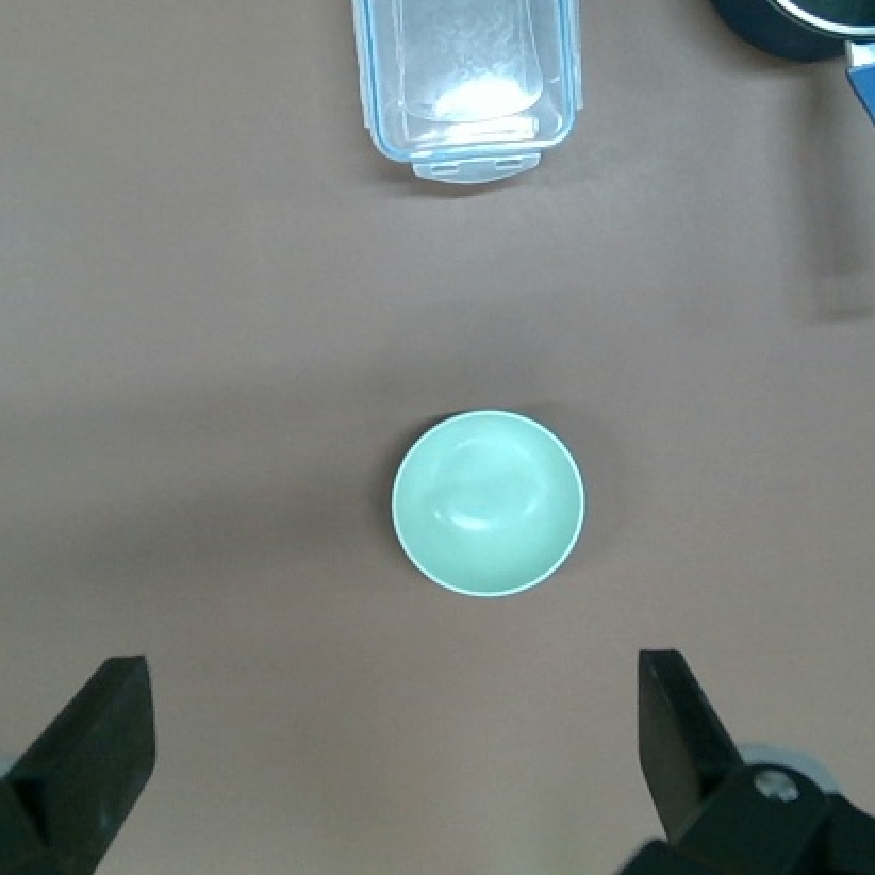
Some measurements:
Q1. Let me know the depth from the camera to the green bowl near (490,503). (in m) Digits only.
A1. 0.622

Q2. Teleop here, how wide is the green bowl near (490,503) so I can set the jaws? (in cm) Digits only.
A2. 13.9

